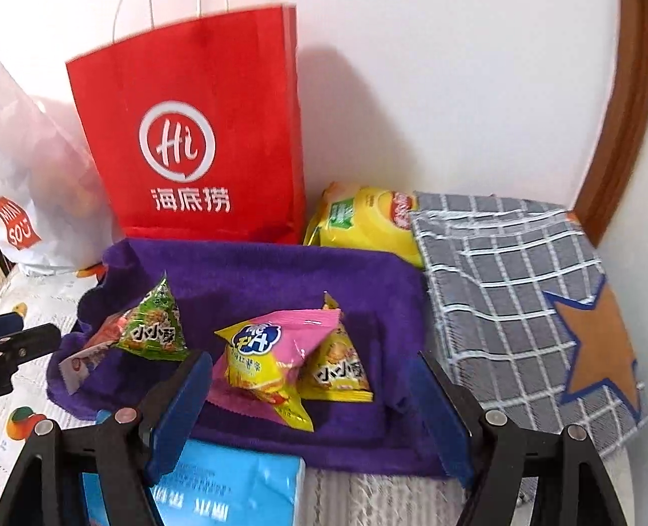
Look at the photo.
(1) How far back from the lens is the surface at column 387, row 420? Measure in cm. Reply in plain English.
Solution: Looking through the camera, the surface at column 387, row 420 is about 21.6 centimetres away.
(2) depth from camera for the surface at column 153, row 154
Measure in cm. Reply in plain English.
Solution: The distance from the camera to the surface at column 153, row 154 is 25.9 centimetres.
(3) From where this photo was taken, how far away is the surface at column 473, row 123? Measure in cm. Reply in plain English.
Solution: The surface at column 473, row 123 sits 34.3 centimetres from the camera.
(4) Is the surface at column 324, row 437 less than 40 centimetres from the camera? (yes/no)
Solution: yes
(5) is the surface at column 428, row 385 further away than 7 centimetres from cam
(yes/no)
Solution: yes
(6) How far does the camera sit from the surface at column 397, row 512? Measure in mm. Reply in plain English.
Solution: The z-distance from the camera to the surface at column 397, row 512 is 171 millimetres.
